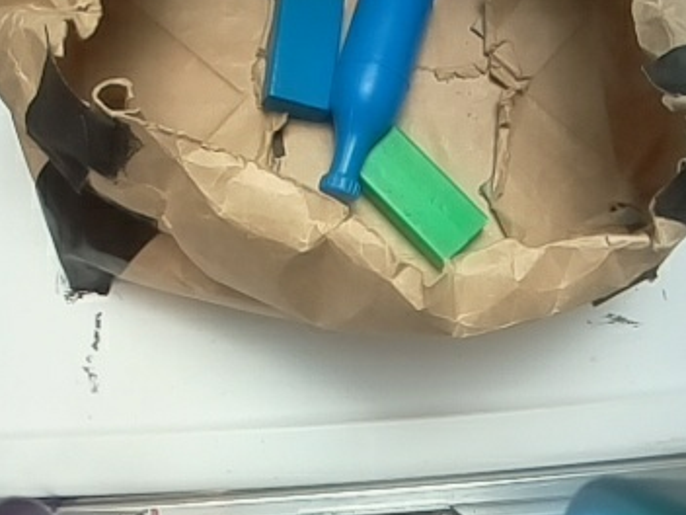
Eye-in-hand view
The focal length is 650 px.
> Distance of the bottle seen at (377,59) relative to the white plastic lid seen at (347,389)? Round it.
about 0.15 metres
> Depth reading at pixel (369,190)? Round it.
about 0.29 metres
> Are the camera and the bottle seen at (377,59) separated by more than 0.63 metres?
no
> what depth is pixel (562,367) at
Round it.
about 0.30 metres
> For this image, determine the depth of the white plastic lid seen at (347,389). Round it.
about 0.29 metres
